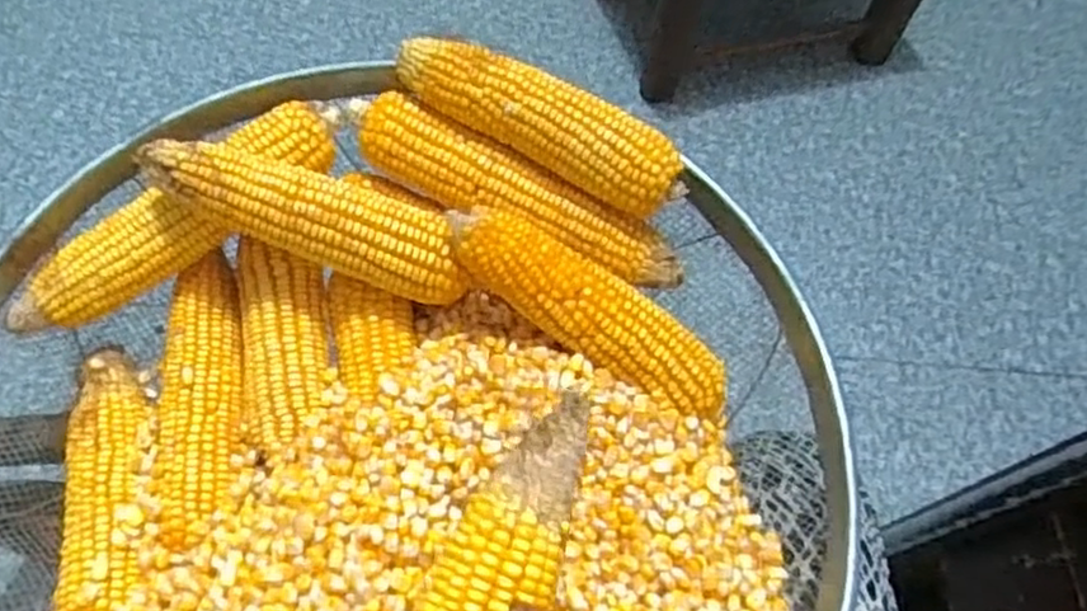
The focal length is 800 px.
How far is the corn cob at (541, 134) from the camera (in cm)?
50.8
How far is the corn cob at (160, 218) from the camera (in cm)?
51.4
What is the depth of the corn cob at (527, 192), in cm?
52.5
